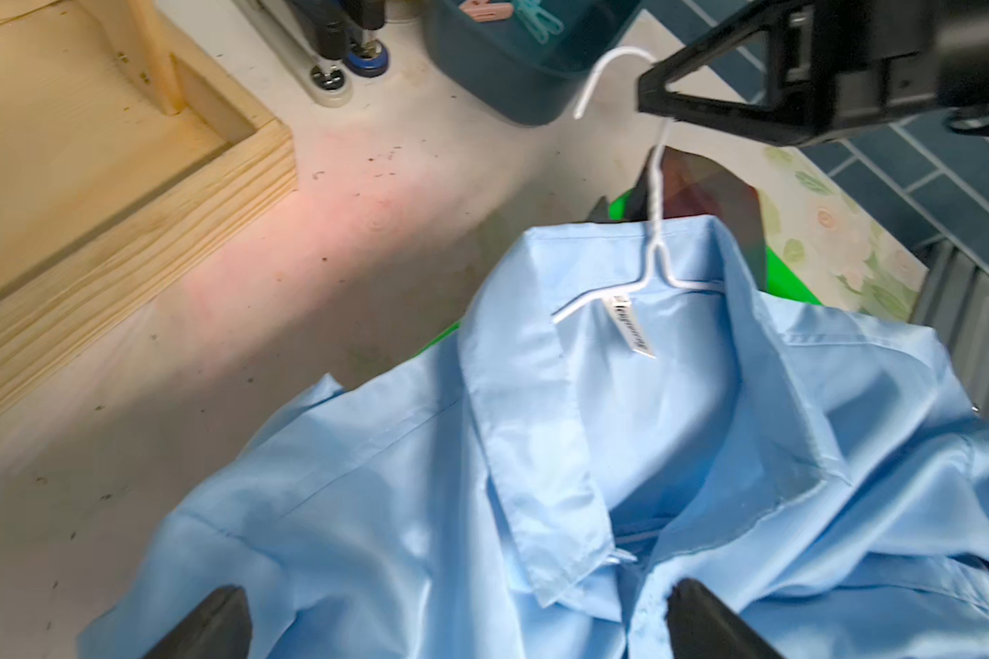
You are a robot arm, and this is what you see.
distance, fingertips to the teal bin at (454, 21)	0.390 metres
